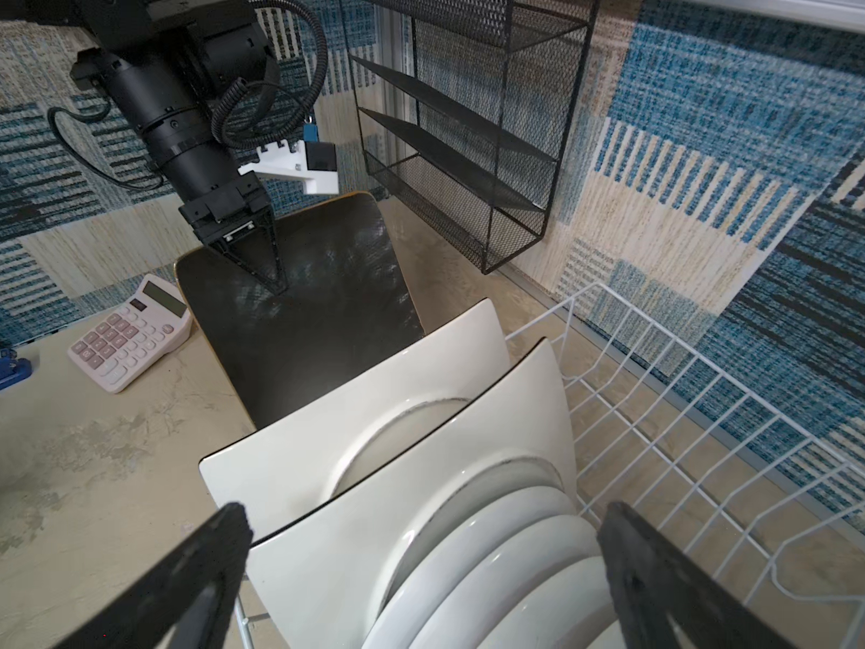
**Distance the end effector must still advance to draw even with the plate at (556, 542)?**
0.075 metres.

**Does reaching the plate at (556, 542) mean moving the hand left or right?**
Right.

